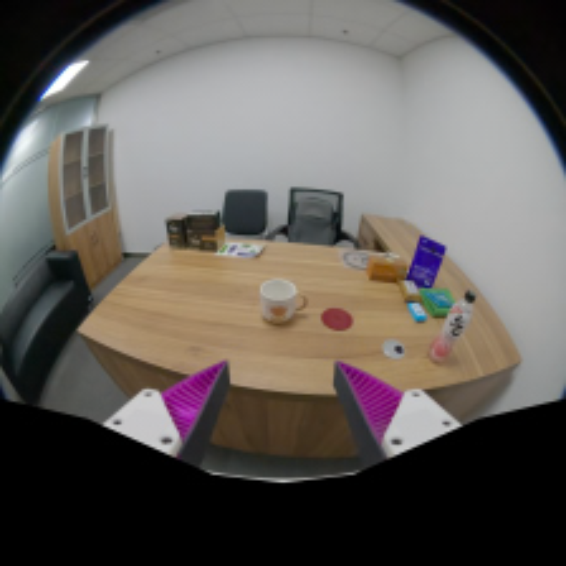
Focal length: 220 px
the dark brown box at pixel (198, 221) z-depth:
854 mm.
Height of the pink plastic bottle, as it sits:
198 mm.
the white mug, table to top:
90 mm.
